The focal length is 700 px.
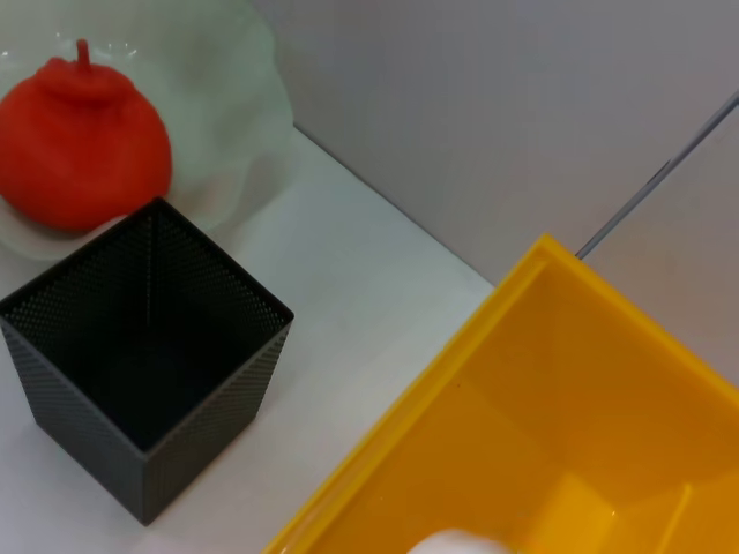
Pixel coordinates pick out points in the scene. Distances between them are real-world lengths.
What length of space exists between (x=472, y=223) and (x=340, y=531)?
0.185 meters

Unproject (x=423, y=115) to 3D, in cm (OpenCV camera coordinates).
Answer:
(2.5, -8.9, 38.3)

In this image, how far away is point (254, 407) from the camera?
12.79 inches

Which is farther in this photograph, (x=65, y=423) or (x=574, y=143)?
(x=574, y=143)

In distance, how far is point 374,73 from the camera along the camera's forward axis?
0.386 m

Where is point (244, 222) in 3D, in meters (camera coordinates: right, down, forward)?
(-0.077, -0.033, 0.404)

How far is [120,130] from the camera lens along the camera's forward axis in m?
0.343

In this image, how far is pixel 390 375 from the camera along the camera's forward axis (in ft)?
1.244

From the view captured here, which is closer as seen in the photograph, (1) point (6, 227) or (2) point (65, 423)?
(2) point (65, 423)

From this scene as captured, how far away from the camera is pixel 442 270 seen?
42.6cm

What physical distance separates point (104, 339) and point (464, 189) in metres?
0.206

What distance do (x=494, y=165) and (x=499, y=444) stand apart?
0.490 feet

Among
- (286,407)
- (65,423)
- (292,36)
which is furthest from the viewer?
(292,36)

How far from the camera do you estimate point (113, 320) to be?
306mm

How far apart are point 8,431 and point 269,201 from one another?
0.183 metres

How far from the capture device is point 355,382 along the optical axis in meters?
0.371

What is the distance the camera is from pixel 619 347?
1.016 feet

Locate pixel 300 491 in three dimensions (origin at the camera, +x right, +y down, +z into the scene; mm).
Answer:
(-36, 101, 334)

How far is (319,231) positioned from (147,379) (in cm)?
13.3

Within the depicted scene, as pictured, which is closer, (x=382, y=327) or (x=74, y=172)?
(x=74, y=172)

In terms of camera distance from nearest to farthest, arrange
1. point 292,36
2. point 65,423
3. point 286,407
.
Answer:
1. point 65,423
2. point 286,407
3. point 292,36

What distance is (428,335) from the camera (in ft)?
1.310

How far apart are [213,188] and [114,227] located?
0.128 metres
